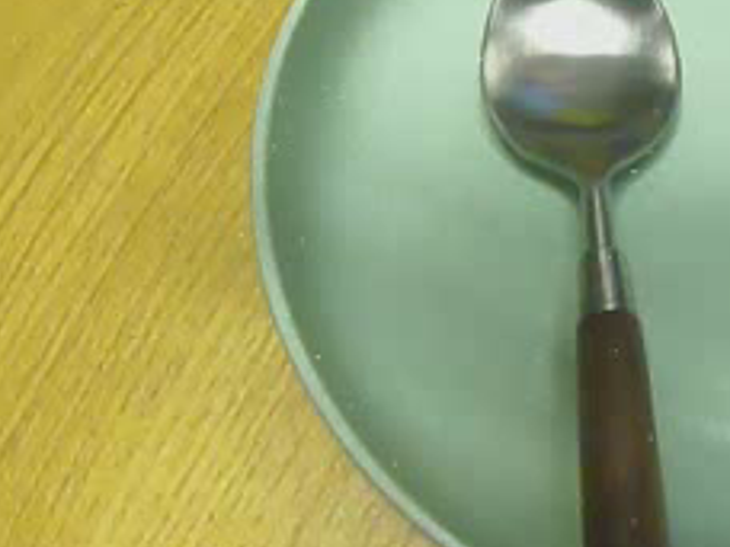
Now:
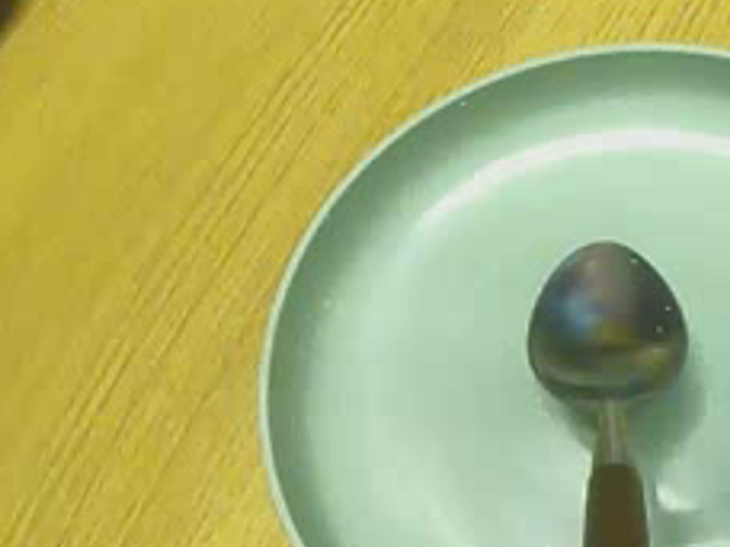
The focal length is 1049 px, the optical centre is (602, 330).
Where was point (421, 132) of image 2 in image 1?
out of view
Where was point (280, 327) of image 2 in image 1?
[281, 81]
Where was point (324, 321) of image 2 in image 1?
[346, 71]
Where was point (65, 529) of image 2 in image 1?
out of view
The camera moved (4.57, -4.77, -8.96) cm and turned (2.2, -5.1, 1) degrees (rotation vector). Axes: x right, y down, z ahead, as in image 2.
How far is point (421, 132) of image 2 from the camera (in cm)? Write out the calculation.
Match in image 1: out of view, so can't triangulate
Depth by eye ≈ 30.1 cm
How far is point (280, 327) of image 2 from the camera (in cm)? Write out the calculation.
Match in image 1: (281, 81)
Lens distortion: too large to triangulate
Depth by eye ≈ 28.2 cm
